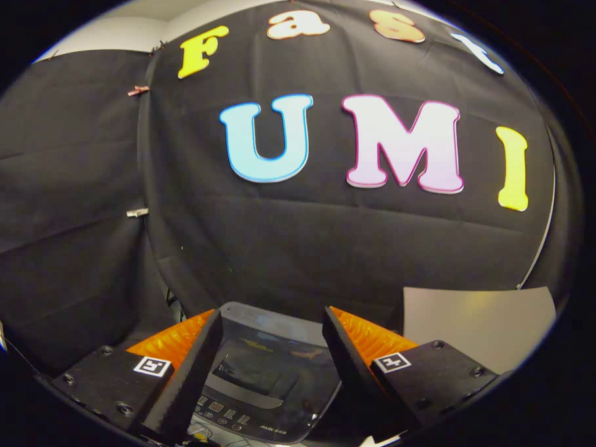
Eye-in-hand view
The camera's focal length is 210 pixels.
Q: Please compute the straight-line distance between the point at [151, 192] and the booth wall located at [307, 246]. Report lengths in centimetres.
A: I'd say 77.3 centimetres.
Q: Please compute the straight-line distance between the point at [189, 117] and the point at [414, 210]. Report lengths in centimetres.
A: I'd say 88.1 centimetres.
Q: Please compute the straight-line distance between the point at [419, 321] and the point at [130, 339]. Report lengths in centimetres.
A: I'd say 152.4 centimetres.
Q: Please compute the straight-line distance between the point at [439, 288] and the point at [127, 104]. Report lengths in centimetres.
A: I'd say 158.8 centimetres.
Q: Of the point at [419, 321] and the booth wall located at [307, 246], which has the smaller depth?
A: The nearer one is the point at [419, 321].
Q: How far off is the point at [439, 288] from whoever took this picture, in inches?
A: The point at [439, 288] sits about 22.4 inches away.
